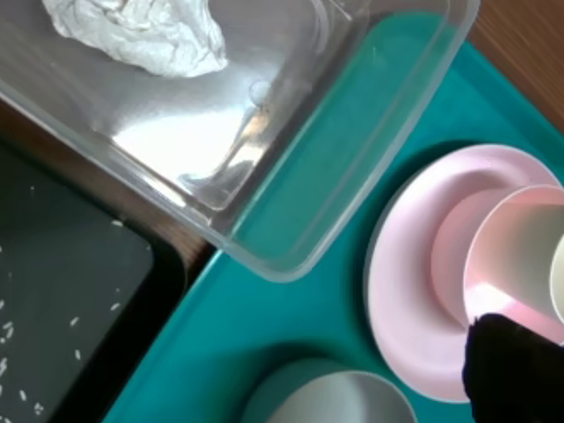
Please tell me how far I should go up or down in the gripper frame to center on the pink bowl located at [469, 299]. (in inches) Down 7.1 inches.
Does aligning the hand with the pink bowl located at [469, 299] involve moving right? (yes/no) Yes.
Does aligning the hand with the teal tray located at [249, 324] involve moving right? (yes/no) Yes.
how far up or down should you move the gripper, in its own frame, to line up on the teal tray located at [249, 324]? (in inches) Down 7.7 inches.
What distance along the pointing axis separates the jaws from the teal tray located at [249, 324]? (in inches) 7.9 inches.
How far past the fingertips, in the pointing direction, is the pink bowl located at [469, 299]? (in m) 0.207 meters.
